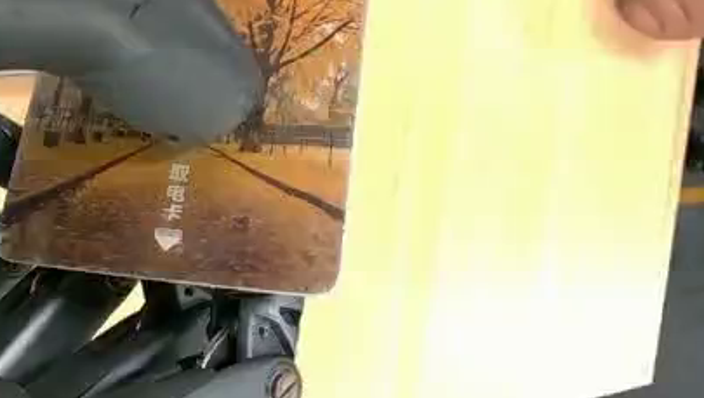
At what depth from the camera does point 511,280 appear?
0.43 m

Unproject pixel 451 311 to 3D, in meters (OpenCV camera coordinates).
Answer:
(0.048, 0.058, 0.394)

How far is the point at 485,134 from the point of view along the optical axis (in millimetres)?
397

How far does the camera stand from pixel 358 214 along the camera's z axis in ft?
1.12

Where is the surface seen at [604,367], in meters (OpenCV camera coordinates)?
(0.157, 0.108, 0.503)

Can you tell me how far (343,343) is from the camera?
34.3 cm

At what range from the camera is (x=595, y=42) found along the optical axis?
17.94 inches

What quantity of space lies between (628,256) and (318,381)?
25.8 centimetres

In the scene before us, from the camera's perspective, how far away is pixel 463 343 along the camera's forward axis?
40.5 centimetres

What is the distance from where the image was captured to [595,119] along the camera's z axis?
464 millimetres

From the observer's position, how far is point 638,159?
1.645 feet

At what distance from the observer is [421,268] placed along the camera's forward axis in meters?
0.38

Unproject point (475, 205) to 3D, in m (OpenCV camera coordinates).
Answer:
(0.061, 0.004, 0.398)
